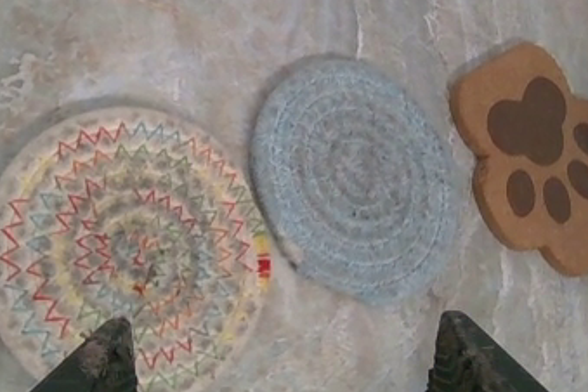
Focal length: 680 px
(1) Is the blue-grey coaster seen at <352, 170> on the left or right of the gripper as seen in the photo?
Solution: right
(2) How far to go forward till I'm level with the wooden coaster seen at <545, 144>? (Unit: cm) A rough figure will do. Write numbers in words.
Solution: twenty-five centimetres
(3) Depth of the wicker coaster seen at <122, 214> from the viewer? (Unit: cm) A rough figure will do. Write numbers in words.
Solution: twenty-four centimetres
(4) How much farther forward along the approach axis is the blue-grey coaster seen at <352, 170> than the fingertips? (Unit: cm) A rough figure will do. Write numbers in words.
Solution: eighteen centimetres
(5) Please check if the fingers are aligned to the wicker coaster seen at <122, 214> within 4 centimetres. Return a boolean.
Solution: false
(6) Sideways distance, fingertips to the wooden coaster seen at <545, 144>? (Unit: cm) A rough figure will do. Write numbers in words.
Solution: right by fourteen centimetres
